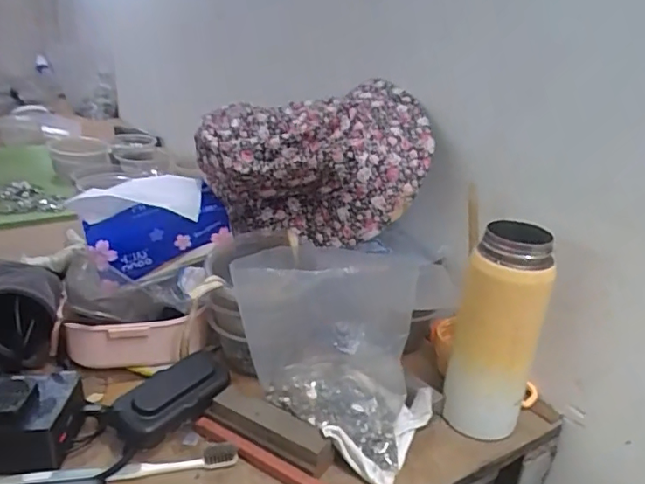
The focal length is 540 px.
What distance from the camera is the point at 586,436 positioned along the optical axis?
0.515 metres

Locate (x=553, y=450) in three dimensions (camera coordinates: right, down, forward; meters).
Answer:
(0.229, 0.206, 0.533)

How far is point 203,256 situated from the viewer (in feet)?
1.927

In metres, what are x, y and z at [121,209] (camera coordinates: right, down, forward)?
(-0.205, -0.033, 0.548)

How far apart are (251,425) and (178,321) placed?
0.137 metres

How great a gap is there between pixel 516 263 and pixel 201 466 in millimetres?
307

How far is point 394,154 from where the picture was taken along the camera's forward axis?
0.550 metres

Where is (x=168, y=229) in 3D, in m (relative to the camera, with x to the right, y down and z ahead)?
(-0.160, -0.013, 0.558)

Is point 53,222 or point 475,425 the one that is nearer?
point 475,425

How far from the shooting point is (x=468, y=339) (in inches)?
18.64

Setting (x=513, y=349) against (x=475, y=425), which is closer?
(x=513, y=349)

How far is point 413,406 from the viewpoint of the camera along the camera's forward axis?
19.75 inches

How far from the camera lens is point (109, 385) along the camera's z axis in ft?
1.762

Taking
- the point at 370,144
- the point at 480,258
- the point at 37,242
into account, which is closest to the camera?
the point at 480,258

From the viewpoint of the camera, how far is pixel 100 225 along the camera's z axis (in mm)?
554

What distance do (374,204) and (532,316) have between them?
0.191m

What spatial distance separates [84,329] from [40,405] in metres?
0.094

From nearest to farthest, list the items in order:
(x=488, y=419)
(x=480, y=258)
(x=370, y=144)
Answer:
(x=480, y=258)
(x=488, y=419)
(x=370, y=144)

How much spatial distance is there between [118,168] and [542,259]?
907mm

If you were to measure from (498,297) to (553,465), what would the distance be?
0.228 meters

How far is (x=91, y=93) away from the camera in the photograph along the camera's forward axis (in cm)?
187.8

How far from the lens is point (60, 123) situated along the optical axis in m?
1.550

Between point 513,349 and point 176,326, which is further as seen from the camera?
point 176,326
